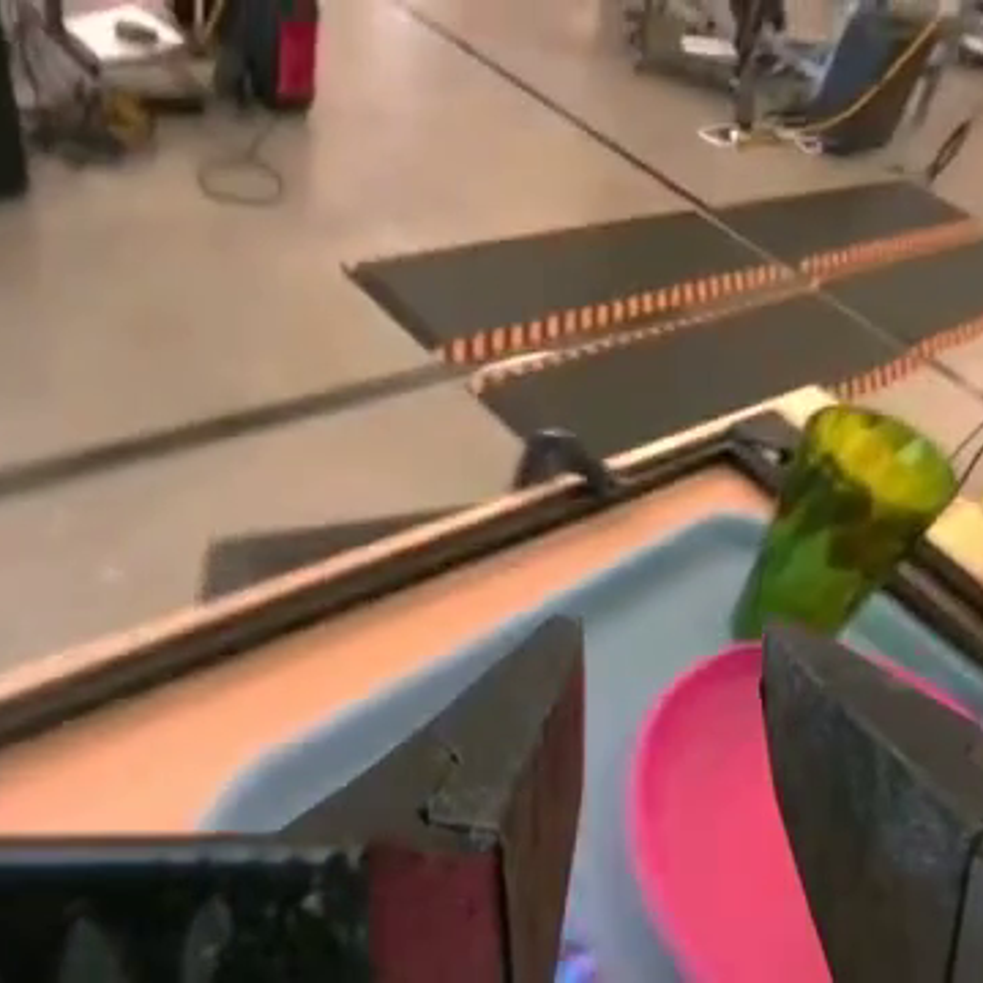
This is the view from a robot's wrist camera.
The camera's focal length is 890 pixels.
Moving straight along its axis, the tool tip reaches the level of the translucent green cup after 365 millimeters.
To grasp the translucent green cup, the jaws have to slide right.
